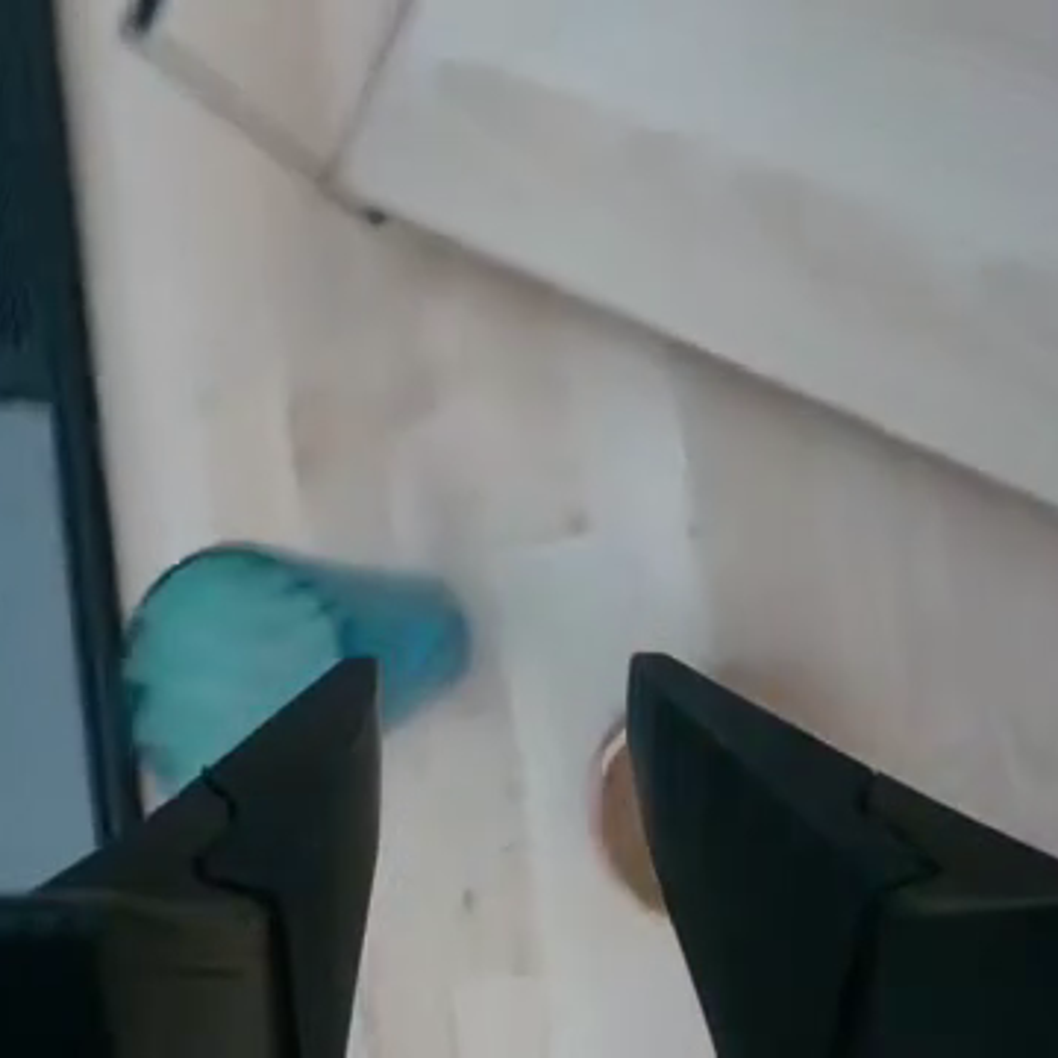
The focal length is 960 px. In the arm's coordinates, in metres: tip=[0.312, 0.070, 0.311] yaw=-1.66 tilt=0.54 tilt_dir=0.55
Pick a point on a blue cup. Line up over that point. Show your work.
Blue cup: pixel (254, 615)
Where the gripper would land: (696, 634)
Gap right in the picture ~ -0.126 m
Gap up in the picture ~ 0.009 m
Picture right, in the arm's axes = (cos(yaw), sin(yaw)) = (cos(-1.66), sin(-1.66)) = (-0.089, -0.996)
Picture up, in the arm's axes = (-sin(yaw), cos(yaw)) = (0.996, -0.089)
Move = gap right * picture right + gap up * picture up = -0.126 * (-0.089, -0.996) + 0.009 * (0.996, -0.089) = (0.020, 0.125) m
Target = tip + move = (0.312, 0.070) + (0.020, 0.125) = (0.332, 0.195) m
Length of the move = sqrt(0.020**2 + 0.125**2) = 0.127 m
Already lined up (within 0.02 m)? 0.127 >= 0.02, so no
